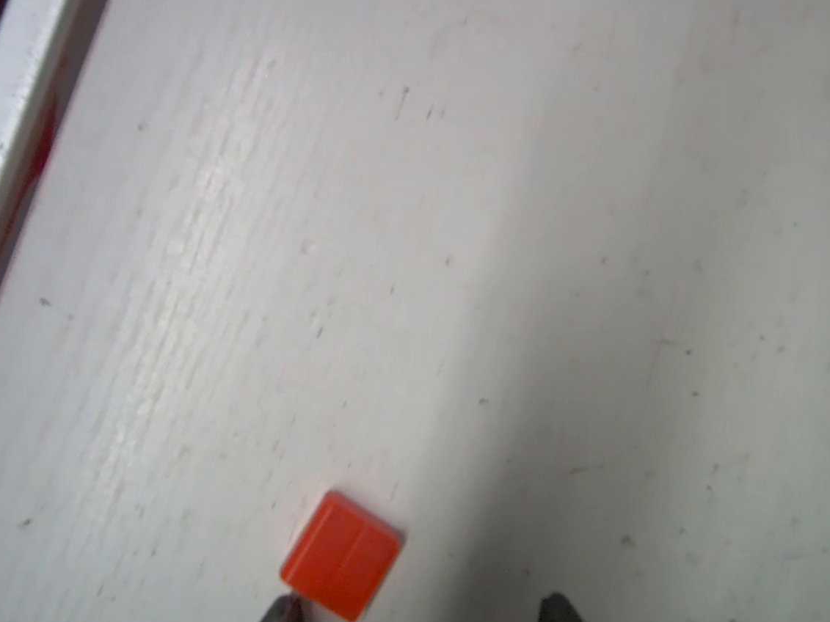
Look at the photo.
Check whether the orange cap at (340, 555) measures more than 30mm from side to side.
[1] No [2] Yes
[1] No
